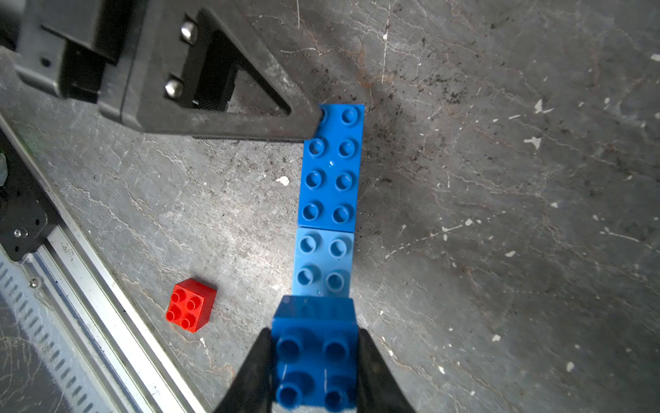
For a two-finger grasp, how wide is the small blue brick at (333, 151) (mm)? Approximately 31 millimeters.
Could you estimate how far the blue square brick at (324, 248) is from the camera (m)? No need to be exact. Approximately 0.13 meters.
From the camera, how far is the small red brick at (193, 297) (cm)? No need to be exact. Approximately 20 centimeters.
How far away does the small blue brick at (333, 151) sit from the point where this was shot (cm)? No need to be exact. Approximately 13 centimeters.
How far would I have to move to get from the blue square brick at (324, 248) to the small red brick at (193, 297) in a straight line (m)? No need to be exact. Approximately 0.15 meters.
